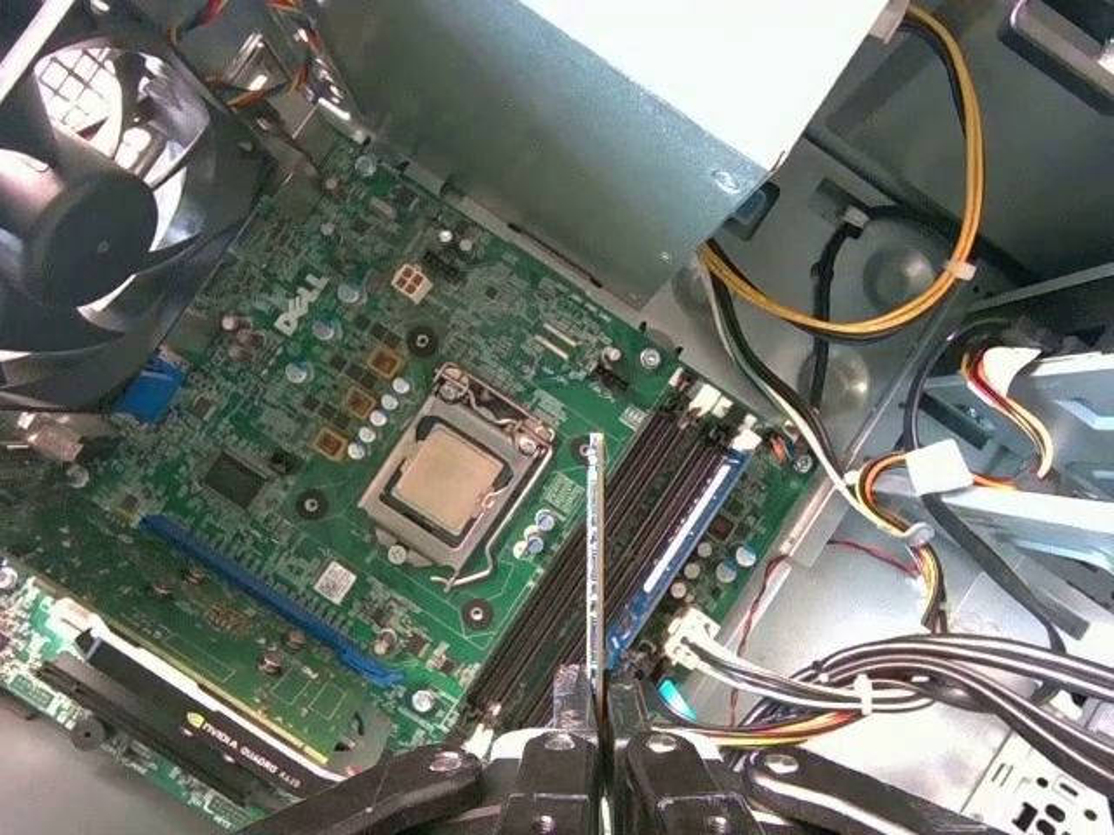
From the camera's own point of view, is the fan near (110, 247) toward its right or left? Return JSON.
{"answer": "left"}

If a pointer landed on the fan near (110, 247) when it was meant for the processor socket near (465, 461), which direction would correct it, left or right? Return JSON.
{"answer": "right"}

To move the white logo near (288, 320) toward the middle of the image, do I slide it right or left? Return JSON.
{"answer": "right"}

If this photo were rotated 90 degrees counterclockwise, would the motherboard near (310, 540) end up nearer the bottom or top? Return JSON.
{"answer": "bottom"}

